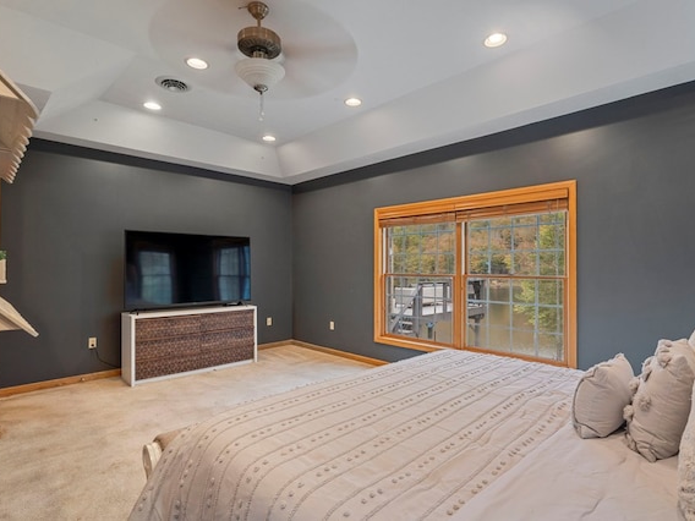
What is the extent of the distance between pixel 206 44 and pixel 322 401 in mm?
2713

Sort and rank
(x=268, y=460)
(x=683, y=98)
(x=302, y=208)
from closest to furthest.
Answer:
(x=268, y=460), (x=683, y=98), (x=302, y=208)

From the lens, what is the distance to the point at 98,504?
2.09 m

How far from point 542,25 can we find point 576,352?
8.62 ft

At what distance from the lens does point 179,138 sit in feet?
15.1

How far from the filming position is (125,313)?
170 inches

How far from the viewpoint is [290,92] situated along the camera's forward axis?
3.55 m

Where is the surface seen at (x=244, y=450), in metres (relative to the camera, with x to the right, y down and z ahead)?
(-0.34, 0.62, 1.23)

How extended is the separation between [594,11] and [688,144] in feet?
4.03

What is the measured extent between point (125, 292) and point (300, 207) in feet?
9.06

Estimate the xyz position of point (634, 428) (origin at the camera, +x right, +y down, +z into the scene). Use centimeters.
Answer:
(94, 55, 121)

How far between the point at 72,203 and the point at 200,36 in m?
2.66

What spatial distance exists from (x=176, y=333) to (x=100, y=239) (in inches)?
55.1

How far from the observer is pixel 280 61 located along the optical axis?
3039mm

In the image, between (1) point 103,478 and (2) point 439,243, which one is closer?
(1) point 103,478

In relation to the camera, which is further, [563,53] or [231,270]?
[231,270]

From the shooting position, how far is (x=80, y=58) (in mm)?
2899

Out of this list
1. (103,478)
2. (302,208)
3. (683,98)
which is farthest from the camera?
(302,208)

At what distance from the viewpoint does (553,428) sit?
1.40 meters

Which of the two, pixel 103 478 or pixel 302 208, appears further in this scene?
pixel 302 208

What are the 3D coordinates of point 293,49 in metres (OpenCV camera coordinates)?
(-0.41, -1.62, 2.88)

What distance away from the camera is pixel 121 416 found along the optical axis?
326 cm

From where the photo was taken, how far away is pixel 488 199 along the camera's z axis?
3.81m
